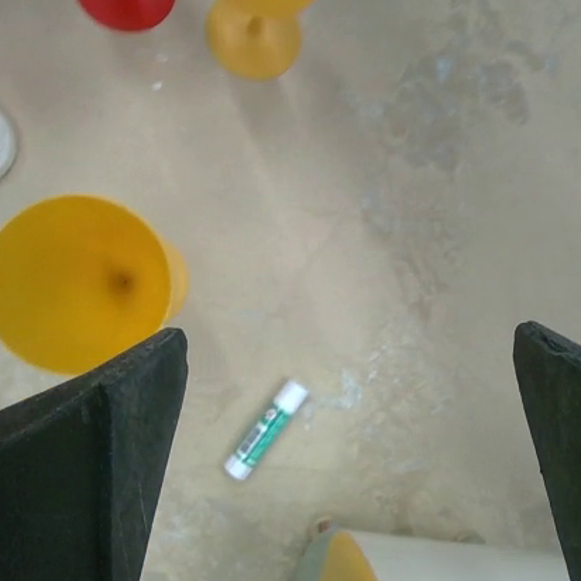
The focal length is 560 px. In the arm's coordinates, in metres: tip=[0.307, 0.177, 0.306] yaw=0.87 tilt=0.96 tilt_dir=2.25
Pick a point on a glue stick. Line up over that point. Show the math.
Glue stick: at (289, 399)
Going straight down, the gripper lands at: (251, 303)
Offset right in the image: about 0.027 m
Offset up in the image: about -0.073 m
Image right, in the arm's axes = (cos(yaw), sin(yaw)) = (cos(0.87), sin(0.87)) = (0.645, 0.764)
Image up, in the arm's axes = (-sin(yaw), cos(yaw)) = (-0.764, 0.645)
Move = offset right * image right + offset up * image up = 0.027 * (0.645, 0.764) + (-0.073) * (-0.764, 0.645) = (0.073, -0.026) m
New position = tip + move = (0.307, 0.177) + (0.073, -0.026) = (0.380, 0.151) m
Distance to move = sqrt(0.073^2 + (-0.026)^2) = 0.077 m
Lined up before moving (within 0.02 m)? 0.077 >= 0.02, so no
